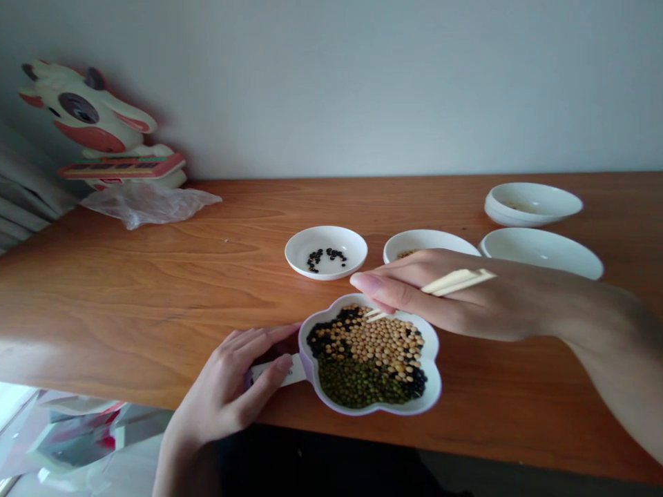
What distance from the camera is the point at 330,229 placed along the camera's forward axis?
332 millimetres

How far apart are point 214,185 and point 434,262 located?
24.04 inches

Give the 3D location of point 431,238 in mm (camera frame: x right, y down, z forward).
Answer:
(136, -18, 312)

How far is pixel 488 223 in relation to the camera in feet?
1.398

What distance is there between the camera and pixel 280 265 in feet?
1.156

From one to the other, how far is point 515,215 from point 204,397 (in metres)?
0.524

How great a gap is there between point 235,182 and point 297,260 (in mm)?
411

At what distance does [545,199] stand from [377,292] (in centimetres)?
44.2

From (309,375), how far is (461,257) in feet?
0.644

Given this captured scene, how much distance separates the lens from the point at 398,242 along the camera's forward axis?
31.1 cm

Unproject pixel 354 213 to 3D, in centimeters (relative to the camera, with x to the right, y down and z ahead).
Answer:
(4.4, -9.5, 44.7)

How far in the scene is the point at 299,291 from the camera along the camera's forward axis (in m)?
0.316

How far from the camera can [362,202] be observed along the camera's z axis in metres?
0.476

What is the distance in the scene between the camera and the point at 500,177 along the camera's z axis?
1.754 ft

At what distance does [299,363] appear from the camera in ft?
0.698

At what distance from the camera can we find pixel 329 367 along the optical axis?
227 millimetres

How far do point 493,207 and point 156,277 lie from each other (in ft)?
1.947

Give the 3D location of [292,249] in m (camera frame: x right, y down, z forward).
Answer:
(-0.060, 0.002, 0.318)
